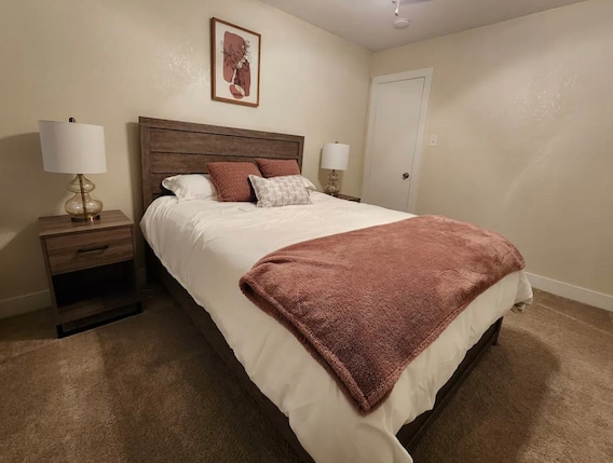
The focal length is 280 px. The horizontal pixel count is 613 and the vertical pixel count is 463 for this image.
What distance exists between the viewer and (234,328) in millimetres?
1047

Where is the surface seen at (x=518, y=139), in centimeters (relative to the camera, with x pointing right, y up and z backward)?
(186, 81, -248)

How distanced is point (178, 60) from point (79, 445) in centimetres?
231

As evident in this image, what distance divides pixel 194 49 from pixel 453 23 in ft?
7.56

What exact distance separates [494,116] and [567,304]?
171 cm

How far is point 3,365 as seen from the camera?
4.51 feet

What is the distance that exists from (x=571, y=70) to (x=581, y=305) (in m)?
1.82

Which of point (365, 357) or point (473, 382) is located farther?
point (473, 382)

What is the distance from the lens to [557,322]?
204cm

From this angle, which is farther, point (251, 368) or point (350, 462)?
point (251, 368)

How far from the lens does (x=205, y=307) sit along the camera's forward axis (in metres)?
1.28

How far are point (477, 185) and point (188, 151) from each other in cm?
272

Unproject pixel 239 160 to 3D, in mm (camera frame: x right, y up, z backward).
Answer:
(-617, 653, -2527)

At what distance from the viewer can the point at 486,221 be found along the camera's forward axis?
9.24 ft

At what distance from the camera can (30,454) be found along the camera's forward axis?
39.4 inches

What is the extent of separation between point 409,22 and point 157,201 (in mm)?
2706

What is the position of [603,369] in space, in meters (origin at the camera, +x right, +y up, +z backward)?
(1.59, -0.74, -1.58)

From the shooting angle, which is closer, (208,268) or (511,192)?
(208,268)

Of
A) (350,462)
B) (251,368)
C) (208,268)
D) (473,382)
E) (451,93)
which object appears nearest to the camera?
(350,462)

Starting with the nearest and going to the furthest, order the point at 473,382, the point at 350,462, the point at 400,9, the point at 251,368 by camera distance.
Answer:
the point at 350,462 → the point at 251,368 → the point at 473,382 → the point at 400,9

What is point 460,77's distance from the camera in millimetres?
2760

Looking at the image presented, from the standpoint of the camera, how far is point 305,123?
9.90ft

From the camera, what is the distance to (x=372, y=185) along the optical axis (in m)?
3.68
